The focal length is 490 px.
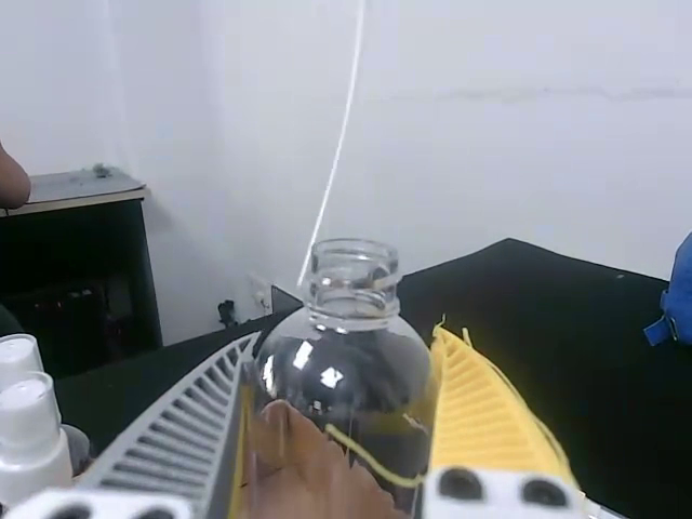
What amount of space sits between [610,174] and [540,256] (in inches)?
6.26

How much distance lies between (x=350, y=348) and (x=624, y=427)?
15.74 inches

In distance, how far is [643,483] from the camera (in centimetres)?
34.4

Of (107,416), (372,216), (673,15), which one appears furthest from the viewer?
(372,216)

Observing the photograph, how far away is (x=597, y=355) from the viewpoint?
1.687ft

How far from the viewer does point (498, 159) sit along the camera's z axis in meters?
0.858

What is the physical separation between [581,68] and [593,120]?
0.261 feet

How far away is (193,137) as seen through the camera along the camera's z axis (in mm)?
1601

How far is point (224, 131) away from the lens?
150.9cm

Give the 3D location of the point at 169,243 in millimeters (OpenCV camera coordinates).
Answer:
(-574, -35, 1716)

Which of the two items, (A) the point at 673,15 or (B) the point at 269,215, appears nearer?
(A) the point at 673,15

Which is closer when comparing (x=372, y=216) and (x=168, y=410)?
(x=168, y=410)

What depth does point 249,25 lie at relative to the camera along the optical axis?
4.330ft

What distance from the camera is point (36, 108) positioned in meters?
1.608

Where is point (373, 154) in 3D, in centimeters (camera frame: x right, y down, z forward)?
(8.7, -21.7, 106.8)

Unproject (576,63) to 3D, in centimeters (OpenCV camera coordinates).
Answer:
(36.5, -28.6, 74.0)

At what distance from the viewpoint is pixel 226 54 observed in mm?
1421

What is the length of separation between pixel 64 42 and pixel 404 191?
1.297m

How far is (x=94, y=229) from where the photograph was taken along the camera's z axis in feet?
5.189

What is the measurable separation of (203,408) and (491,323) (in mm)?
538

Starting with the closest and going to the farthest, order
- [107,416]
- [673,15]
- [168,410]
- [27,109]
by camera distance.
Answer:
[168,410]
[107,416]
[673,15]
[27,109]

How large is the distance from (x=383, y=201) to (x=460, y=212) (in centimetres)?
19.4

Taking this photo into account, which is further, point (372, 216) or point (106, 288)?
point (106, 288)
